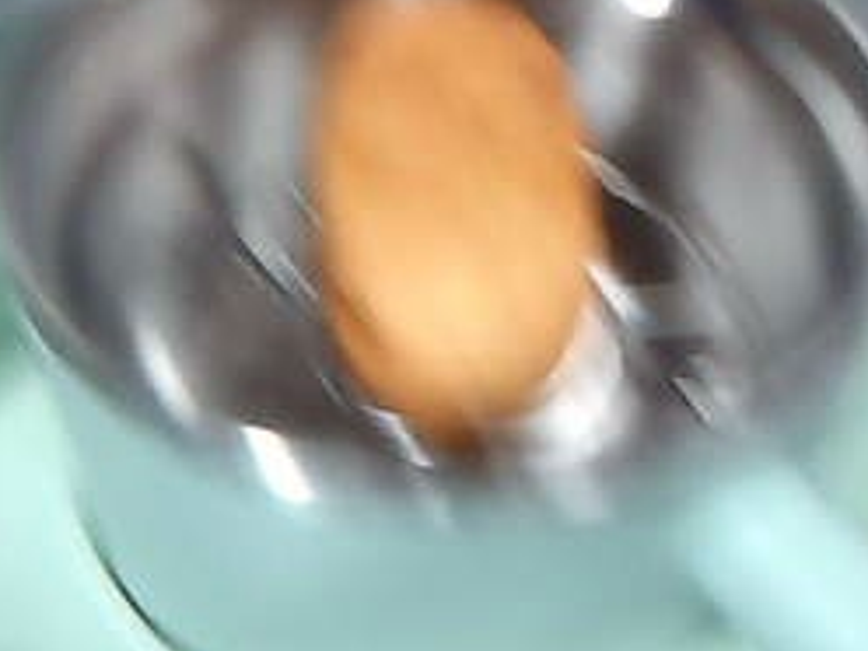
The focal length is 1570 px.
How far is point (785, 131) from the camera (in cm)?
28.4
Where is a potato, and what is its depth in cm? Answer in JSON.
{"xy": [460, 211], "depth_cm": 26.4}
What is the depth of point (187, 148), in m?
0.301
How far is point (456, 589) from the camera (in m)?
0.251
